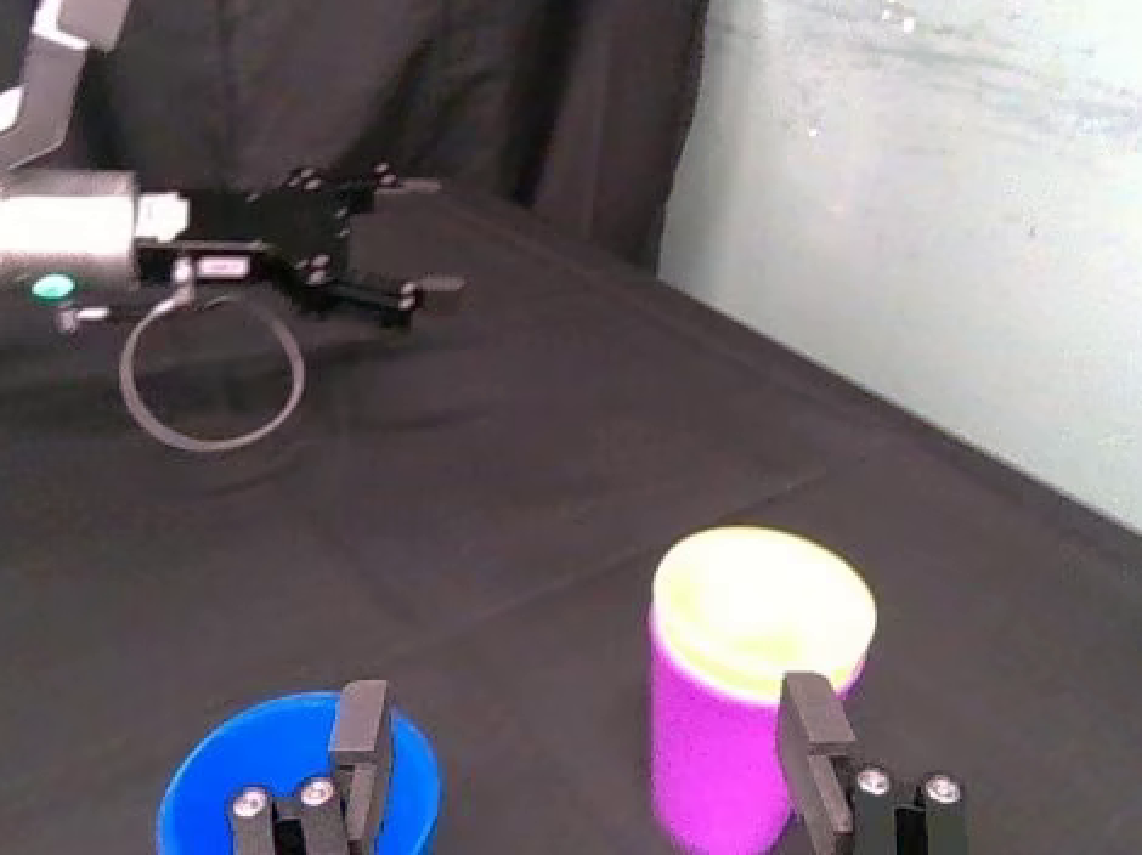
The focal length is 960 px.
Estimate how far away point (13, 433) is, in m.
0.512
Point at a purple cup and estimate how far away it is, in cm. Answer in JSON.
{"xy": [735, 742], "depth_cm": 26.7}
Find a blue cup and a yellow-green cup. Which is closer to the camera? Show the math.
Blue cup: at (229, 756), depth ≈ 24.5 cm
Yellow-green cup: at (759, 596), depth ≈ 28.8 cm
Depths: 24.5 < 28.8
Answer: blue cup
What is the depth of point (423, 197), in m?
0.902
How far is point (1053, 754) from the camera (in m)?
0.352
